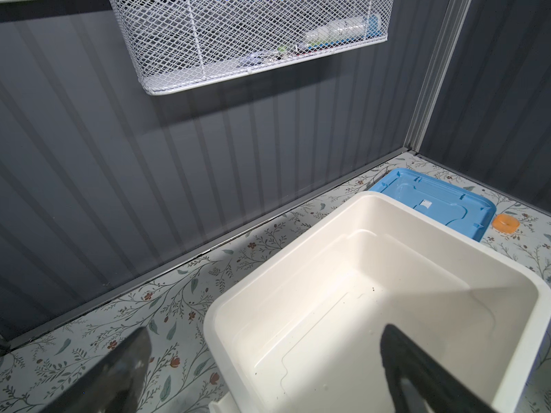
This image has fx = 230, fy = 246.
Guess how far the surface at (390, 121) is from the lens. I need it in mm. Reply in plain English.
The range from the camera to the surface at (390, 121) is 736 mm.
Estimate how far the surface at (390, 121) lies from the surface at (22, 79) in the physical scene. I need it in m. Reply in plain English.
Between the surface at (22, 79) and the surface at (390, 121), the distance is 0.822 m.
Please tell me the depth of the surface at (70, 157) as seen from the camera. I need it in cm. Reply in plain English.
The surface at (70, 157) appears at a camera distance of 34.4 cm.
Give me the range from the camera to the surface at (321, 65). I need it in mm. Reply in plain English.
From where the picture was taken, the surface at (321, 65) is about 502 mm away.
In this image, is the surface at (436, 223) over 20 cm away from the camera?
yep
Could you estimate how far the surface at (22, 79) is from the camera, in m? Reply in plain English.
The camera is separated from the surface at (22, 79) by 0.277 m.
